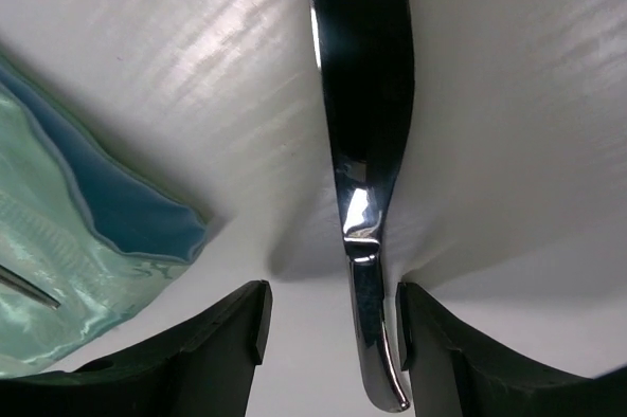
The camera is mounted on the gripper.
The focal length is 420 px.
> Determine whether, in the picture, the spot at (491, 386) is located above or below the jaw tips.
below
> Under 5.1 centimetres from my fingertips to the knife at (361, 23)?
no
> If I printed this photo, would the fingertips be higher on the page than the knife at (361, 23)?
no
